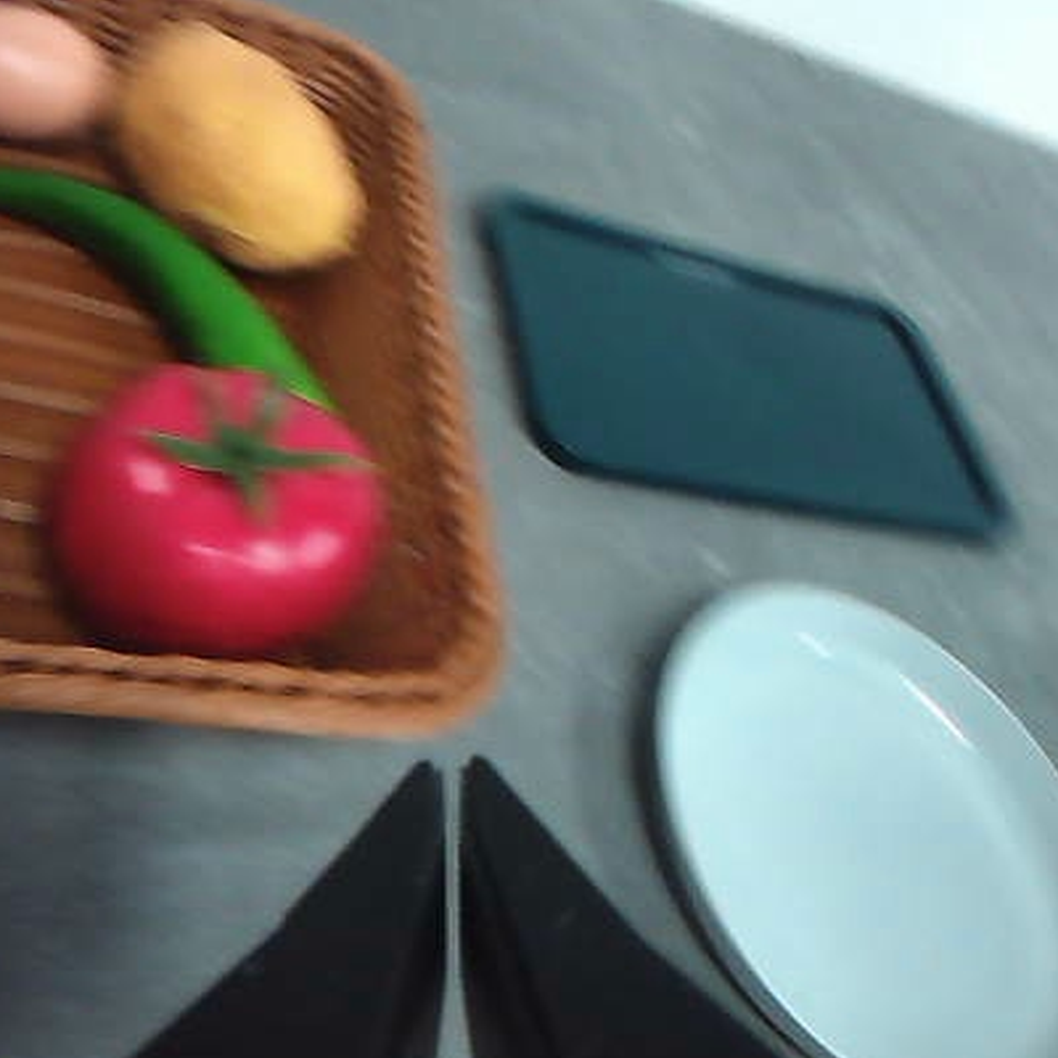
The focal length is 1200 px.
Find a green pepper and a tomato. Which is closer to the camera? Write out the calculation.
Green pepper: pixel (226, 326), depth ≈ 36.4 cm
Tomato: pixel (218, 517), depth ≈ 27.9 cm
Comparison: 27.9 < 36.4
Closer to the camera: tomato
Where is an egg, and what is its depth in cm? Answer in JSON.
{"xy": [14, 70], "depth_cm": 38.7}
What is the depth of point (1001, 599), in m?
0.544
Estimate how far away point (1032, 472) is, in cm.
62.9
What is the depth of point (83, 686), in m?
0.252
